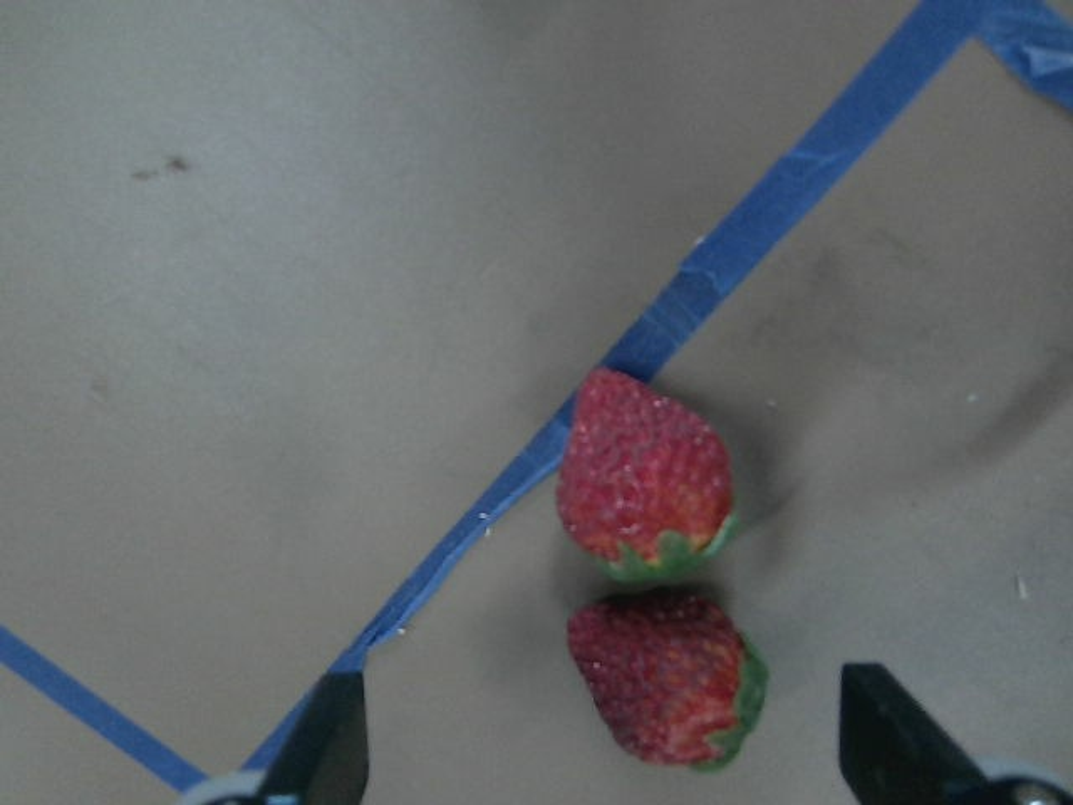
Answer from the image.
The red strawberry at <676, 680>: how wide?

About 3.1 centimetres

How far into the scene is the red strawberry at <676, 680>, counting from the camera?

About 14.1 centimetres

